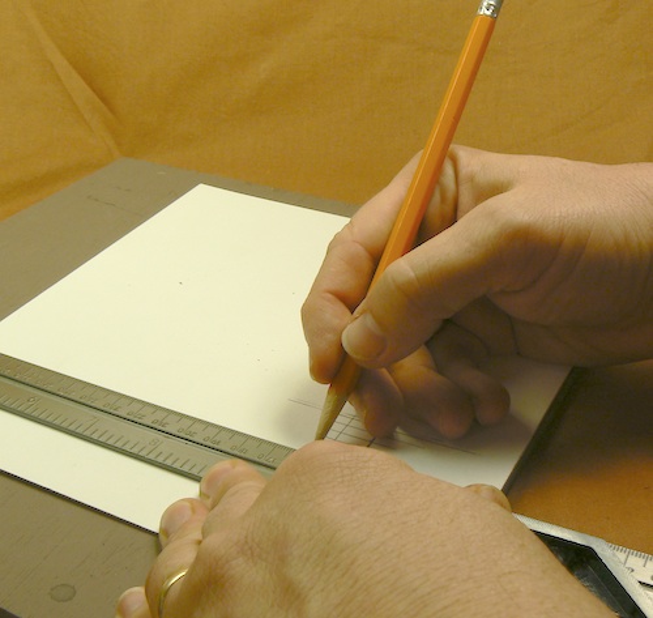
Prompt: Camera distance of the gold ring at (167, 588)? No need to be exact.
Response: 35 cm, roughly.

